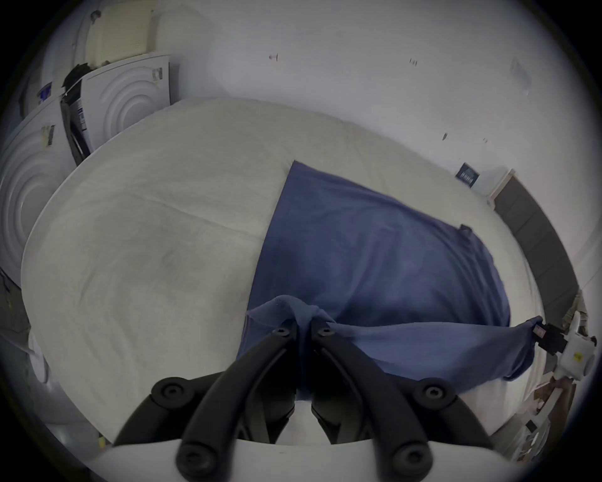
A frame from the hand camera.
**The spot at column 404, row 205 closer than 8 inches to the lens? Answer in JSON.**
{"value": false}

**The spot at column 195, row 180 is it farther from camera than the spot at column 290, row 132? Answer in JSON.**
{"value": false}

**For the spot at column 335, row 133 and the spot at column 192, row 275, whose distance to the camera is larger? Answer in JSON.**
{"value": "spot at column 335, row 133"}

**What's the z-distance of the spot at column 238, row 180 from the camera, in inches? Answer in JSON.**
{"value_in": 11}

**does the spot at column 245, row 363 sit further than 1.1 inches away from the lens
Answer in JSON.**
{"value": true}

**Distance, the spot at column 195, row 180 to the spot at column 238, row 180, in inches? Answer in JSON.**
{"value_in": 3}

